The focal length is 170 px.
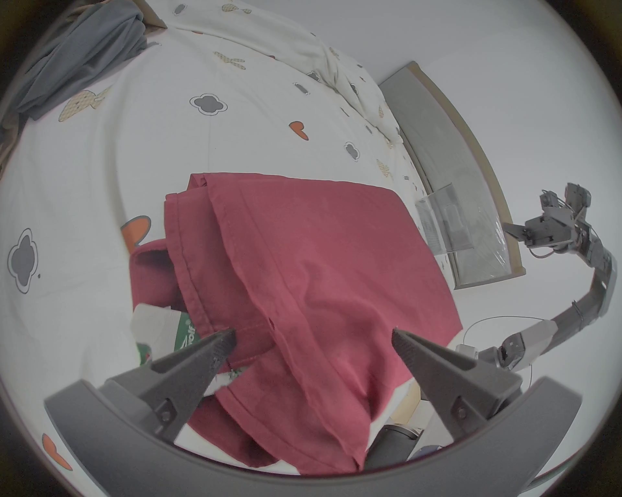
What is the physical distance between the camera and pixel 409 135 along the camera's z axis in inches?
32.42

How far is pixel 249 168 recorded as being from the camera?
0.16 meters

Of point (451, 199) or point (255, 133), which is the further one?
point (451, 199)

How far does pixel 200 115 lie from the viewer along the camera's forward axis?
13.7 centimetres

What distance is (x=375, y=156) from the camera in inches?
16.39

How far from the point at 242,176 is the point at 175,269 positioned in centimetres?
9.3

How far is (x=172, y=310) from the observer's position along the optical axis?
0.225ft

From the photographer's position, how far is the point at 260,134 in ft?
0.61

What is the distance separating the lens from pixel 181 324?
7.1cm

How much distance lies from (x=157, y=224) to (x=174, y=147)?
80mm

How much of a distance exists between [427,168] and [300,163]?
97.0 centimetres

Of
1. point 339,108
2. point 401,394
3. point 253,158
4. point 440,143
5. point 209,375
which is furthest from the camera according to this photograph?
point 440,143

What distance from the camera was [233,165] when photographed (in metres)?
0.15

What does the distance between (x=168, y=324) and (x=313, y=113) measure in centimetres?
38.7

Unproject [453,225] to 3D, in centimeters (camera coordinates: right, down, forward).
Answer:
(47.3, -8.2, 45.3)

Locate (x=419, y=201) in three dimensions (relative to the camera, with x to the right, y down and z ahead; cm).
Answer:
(39.1, -17.5, 53.0)

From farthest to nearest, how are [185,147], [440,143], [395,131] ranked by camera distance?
[440,143], [395,131], [185,147]

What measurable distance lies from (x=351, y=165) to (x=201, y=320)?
1.105 feet

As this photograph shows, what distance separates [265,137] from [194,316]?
21.4 cm

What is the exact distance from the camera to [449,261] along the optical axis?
75.3cm

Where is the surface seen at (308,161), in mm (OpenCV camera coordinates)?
(-3, -128, 228)

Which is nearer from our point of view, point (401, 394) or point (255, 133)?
point (255, 133)

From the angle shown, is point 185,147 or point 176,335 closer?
point 176,335
